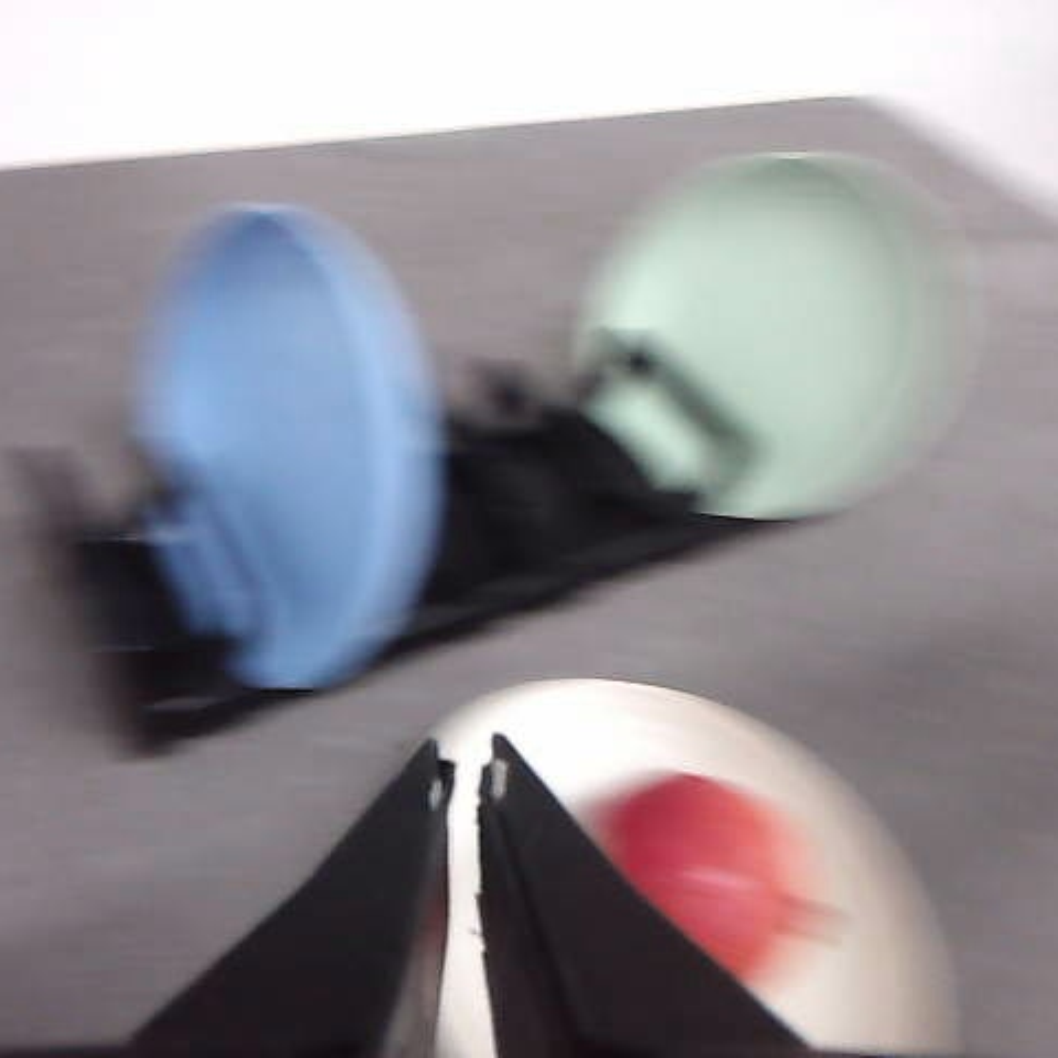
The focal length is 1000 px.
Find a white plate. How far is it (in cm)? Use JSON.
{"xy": [860, 981], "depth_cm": 39.7}
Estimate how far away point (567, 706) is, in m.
0.461
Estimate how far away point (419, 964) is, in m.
0.084
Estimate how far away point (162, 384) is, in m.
0.490
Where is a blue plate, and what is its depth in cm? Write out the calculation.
Position in the image: (287, 408)
Edges: (289, 208), (289, 686)
Span in pixels = 686 - 208 = 478 px
True span ≈ 19.3 cm
Depth = focal length × true span / span in pixels = 1000 × 19.3 / 478 = 40.4 cm
